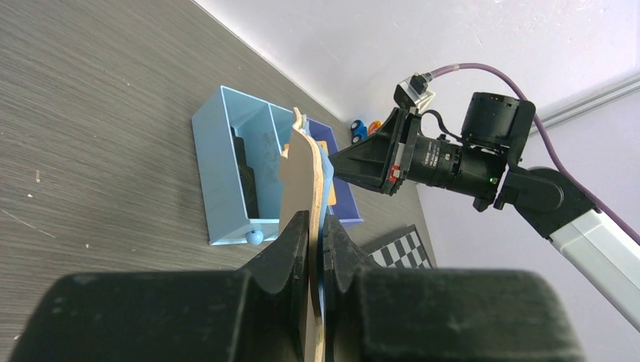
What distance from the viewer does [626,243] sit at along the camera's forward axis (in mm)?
311

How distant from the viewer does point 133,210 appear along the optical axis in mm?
308

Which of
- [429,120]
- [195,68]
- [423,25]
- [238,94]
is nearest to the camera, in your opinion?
[238,94]

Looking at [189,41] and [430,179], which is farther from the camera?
[189,41]

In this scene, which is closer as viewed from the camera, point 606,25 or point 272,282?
point 272,282

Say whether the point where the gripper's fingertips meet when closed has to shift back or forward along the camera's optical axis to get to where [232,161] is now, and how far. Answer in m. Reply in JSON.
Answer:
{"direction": "forward", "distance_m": 0.193}

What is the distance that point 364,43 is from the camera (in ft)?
2.088

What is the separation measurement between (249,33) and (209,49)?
121 mm

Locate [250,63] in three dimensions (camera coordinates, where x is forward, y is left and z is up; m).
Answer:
(0.573, 0.122, 0.208)

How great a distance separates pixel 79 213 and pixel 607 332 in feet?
2.960

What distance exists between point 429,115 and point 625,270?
580mm

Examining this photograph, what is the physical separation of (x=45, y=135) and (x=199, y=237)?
0.163 meters

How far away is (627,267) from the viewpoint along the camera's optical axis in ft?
1.017

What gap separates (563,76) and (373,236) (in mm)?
593

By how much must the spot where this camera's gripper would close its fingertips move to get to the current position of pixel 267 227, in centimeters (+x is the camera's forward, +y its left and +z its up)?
(20.2, 5.3, -3.1)

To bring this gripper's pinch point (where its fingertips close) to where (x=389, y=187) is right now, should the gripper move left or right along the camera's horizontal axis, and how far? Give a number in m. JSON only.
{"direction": "right", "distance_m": 0.086}

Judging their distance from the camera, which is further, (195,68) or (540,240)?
(540,240)

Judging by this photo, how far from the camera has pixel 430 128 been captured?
2.822 feet

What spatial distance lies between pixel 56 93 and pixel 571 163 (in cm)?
99.8

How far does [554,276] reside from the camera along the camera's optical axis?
729 mm

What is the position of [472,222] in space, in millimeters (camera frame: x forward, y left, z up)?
(888, -418, -111)

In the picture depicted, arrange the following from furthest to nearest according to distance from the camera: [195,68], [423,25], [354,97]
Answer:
[354,97] > [423,25] > [195,68]

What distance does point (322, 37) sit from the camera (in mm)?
617

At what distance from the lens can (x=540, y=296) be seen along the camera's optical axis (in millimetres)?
32

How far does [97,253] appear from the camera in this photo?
27.0 centimetres

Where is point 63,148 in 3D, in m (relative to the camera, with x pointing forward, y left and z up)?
(0.282, 0.224, 0.029)

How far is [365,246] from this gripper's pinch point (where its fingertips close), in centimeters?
49.3
